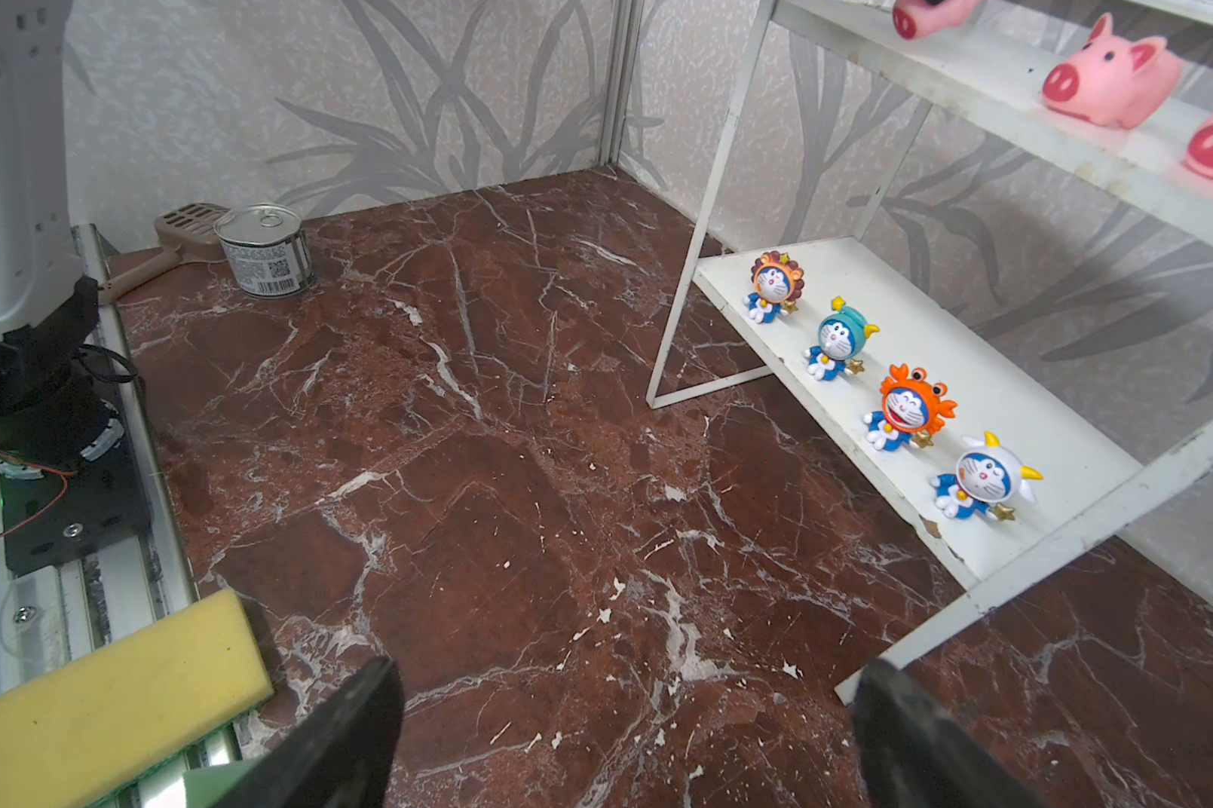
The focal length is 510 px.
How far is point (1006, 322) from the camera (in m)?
0.580
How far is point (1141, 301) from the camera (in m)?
0.491
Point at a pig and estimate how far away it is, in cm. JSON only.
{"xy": [1115, 79], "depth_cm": 19.9}
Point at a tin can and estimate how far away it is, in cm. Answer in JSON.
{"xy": [260, 233], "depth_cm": 51.7}
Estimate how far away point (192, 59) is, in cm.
54.7
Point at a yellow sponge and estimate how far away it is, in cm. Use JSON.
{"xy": [69, 736], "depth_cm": 26.4}
